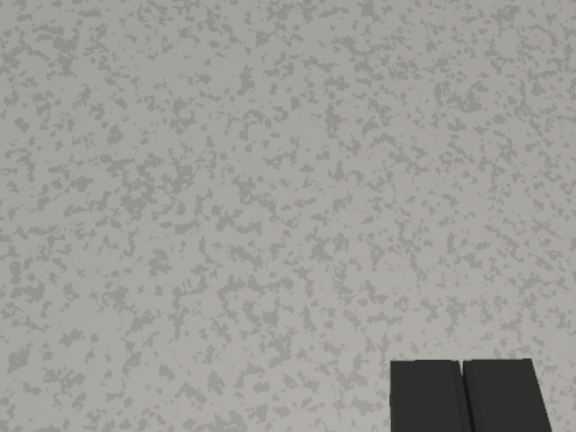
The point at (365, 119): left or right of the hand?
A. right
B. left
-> B
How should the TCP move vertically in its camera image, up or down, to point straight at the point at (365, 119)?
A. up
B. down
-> A
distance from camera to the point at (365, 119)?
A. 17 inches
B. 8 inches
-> B
